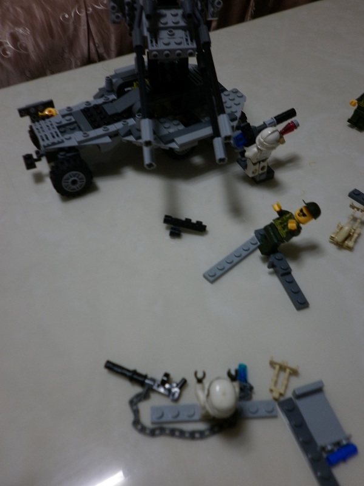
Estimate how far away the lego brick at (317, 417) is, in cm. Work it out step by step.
Edges: (305, 384), (333, 444)
Real size ~ 3.3 cm
Apparent size = sqrt((333 - 305)**2 + (444 - 384)**2) = 66 px
Focal length ~ 390 px
Depth = focal length * real size / apparent size = 390 * 3.3 / 66 = 19.5 cm
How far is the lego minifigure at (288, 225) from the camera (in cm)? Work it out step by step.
Edges: (258, 247), (317, 203)
Real size ~ 4.8 cm
Apparent size = sqrt((317 - 258)**2 + (247 - 203)**2) = 74 px
Depth = focal length * real size / apparent size = 390 * 4.8 / 74 = 25.3 cm
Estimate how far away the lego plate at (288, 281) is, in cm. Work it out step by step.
Edges: (270, 255), (307, 308)
Real size ~ 4.1 cm
Apparent size = sqrt((307 - 270)**2 + (308 - 255)**2) = 65 px
Depth = focal length * real size / apparent size = 390 * 4.1 / 65 = 24.6 cm
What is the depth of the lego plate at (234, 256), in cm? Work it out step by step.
Edges: (206, 280), (257, 239)
Real size ~ 4.4 cm
Apparent size = sqrt((257 - 206)**2 + (280 - 239)**2) = 65 px
Depth = focal length * real size / apparent size = 390 * 4.4 / 65 = 26.4 cm
